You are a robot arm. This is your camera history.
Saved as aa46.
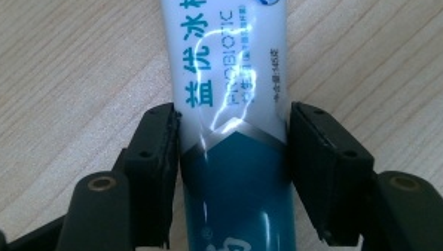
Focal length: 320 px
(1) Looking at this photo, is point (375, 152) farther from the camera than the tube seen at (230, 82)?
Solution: Yes.
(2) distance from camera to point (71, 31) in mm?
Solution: 112mm.
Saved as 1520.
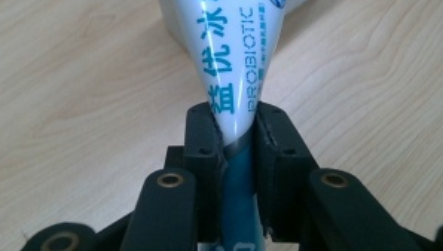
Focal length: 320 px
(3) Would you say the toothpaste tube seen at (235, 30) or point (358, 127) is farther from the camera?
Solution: Point (358, 127).
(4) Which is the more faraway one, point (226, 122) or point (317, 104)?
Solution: Point (317, 104).
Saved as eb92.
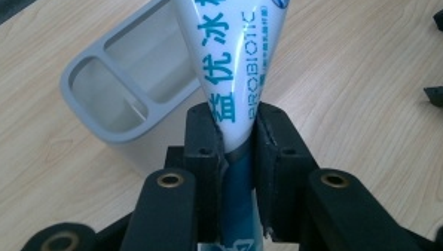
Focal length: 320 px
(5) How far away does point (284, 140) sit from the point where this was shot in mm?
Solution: 84mm.
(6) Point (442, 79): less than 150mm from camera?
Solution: No.
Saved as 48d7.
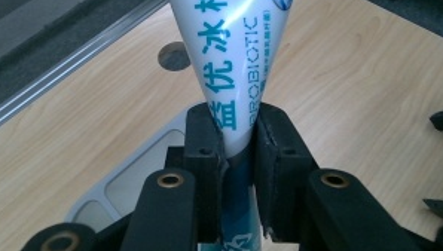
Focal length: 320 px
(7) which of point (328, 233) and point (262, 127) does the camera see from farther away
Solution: Point (262, 127).
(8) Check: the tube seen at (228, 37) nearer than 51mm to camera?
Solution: No.
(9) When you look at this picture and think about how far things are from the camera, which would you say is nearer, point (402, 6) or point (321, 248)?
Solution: Point (321, 248).
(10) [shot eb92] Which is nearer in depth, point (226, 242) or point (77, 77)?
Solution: Point (226, 242).
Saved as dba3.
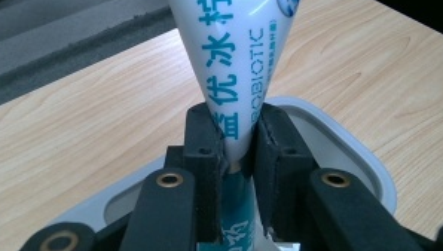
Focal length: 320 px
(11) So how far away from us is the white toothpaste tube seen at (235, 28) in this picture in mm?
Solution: 72mm.
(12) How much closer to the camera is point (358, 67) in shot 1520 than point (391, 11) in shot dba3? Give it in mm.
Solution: 158mm.
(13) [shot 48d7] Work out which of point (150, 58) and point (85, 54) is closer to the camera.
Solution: Point (150, 58).
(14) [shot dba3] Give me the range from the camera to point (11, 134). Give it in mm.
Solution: 280mm.
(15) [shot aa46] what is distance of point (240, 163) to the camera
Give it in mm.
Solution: 83mm.
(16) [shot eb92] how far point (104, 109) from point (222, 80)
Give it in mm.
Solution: 177mm.
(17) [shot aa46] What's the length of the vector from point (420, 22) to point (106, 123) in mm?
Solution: 115mm.
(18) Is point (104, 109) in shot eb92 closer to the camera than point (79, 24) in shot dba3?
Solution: Yes.
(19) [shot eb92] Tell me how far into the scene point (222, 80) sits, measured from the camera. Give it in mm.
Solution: 86mm.
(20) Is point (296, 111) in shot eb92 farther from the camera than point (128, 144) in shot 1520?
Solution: Yes.
